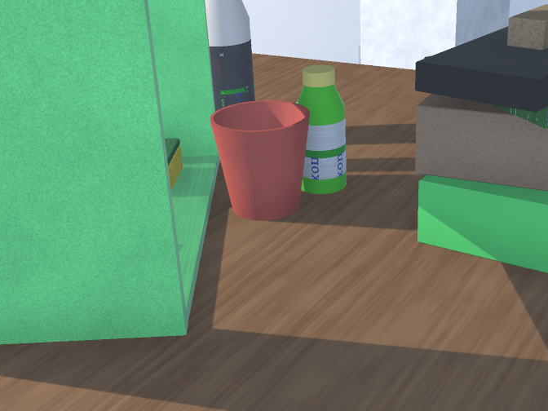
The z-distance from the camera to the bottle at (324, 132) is 70.9 cm.
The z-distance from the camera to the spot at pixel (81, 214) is 49.2 cm.
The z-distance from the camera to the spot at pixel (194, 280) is 58.8 cm.
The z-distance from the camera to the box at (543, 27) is 57.6 cm.
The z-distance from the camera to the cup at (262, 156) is 65.2 cm.
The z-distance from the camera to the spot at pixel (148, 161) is 47.7 cm.
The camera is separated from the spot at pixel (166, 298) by 51.8 cm.
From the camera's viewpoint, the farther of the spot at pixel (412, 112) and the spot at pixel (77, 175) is the spot at pixel (412, 112).
